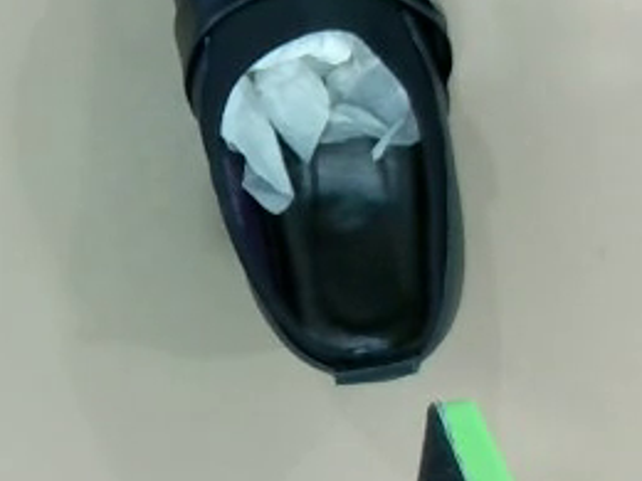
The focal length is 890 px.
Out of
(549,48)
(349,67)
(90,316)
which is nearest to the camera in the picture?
(349,67)

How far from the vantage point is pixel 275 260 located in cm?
26.3

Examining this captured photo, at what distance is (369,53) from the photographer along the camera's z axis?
0.815ft

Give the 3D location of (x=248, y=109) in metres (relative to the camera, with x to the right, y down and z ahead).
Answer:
(-0.020, -0.037, 0.249)

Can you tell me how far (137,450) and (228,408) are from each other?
0.147ft

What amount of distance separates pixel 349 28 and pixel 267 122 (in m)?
0.035

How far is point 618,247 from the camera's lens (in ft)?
1.159

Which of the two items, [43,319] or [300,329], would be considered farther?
[43,319]

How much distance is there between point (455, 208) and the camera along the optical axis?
0.281 metres

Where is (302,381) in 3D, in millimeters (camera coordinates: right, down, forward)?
(-7, 57, 366)

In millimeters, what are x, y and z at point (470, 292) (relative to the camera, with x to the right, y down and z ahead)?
(60, 21, 357)

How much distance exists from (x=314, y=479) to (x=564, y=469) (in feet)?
0.354

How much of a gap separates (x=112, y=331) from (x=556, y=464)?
0.198 meters

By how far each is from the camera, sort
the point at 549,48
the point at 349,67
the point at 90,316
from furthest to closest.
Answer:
the point at 90,316 > the point at 549,48 > the point at 349,67

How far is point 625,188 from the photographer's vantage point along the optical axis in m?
0.348

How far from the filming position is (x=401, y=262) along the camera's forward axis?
26.4cm

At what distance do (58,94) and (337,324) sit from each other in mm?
156

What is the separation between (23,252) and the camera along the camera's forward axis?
1.166 ft

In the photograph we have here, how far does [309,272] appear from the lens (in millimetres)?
261

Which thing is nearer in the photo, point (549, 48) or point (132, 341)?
point (549, 48)

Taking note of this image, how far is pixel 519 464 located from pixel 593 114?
0.487ft

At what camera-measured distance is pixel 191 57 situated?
0.860 feet
